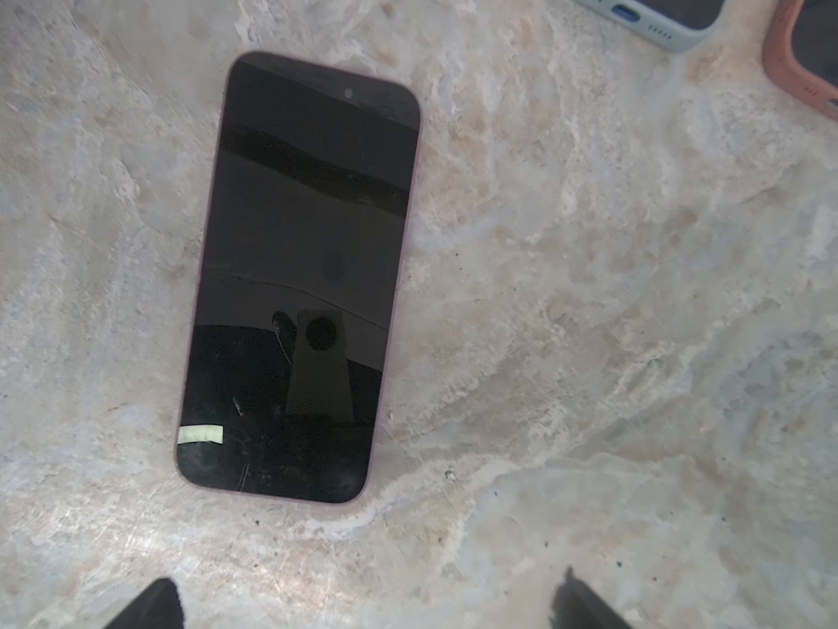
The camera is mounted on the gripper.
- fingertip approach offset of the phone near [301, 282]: 100 millimeters
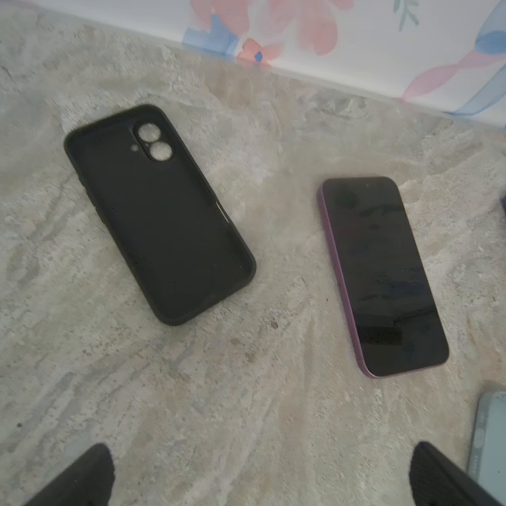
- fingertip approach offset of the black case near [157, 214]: 150 millimeters
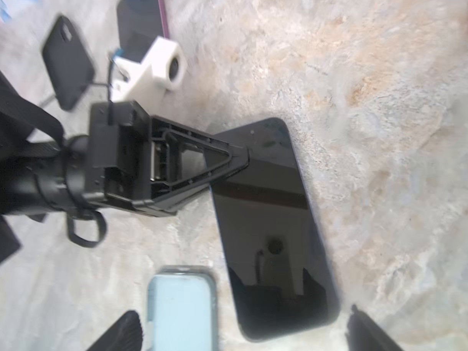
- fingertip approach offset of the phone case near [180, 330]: 90 millimeters
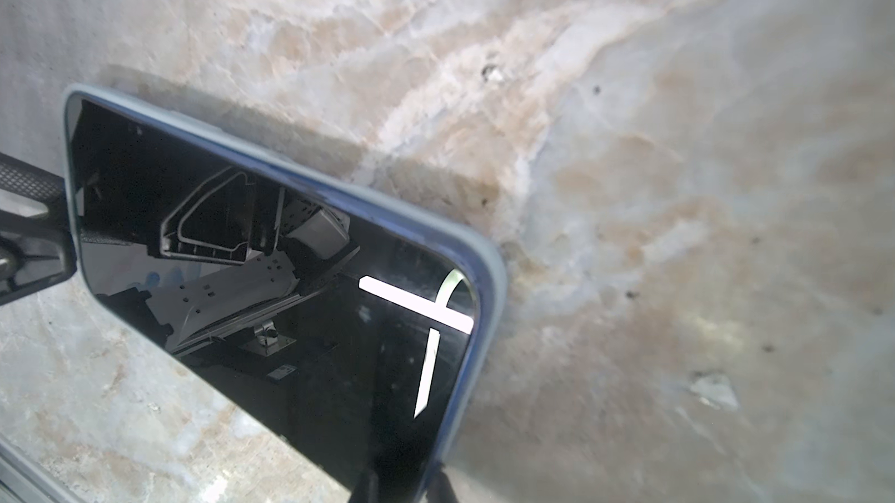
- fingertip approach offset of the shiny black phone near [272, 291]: 27 millimeters
